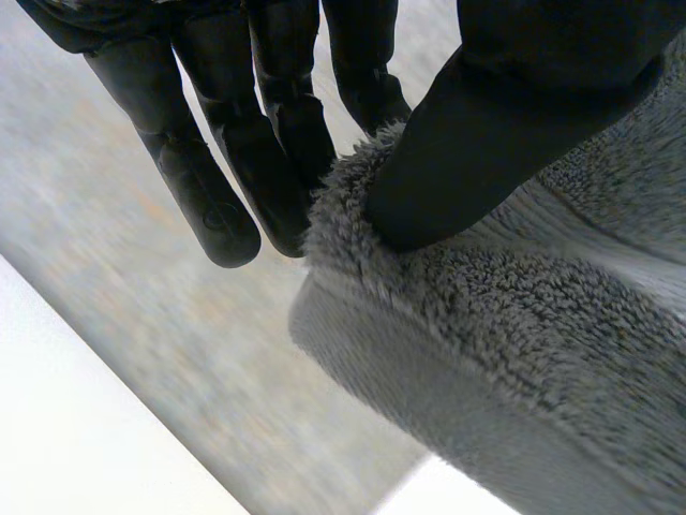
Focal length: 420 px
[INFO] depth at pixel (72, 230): 0.670 m.
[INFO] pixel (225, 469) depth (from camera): 0.656 m.
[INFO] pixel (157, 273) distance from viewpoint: 0.671 m.
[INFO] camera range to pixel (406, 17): 0.709 m.
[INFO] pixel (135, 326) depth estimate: 0.665 m.
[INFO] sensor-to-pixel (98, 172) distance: 0.676 m.
